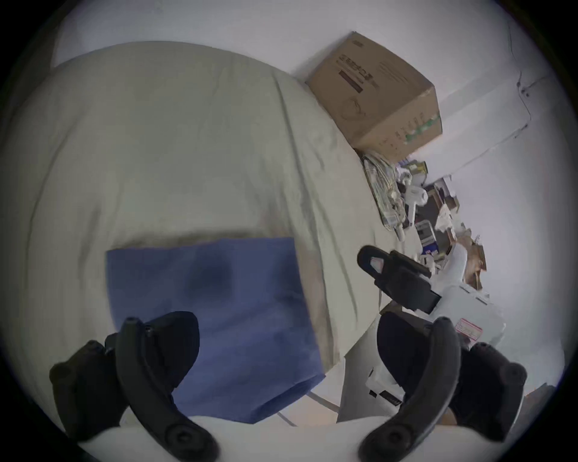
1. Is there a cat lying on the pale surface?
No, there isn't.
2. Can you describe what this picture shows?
A wide-angle view from a gripper with black fingers looks over a blue cloth on a pale covered surface, with a cardboard box and assorted items off to the side.
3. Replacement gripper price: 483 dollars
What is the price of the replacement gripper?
The replacement gripper's price is 483 dollars.
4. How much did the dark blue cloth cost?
The photo doesn't show what the cloth cost, so I can't tell.
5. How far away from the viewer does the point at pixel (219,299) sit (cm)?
Close to 17.0 cm.
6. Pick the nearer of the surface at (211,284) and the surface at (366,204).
The surface at (211,284) is the nearer one.
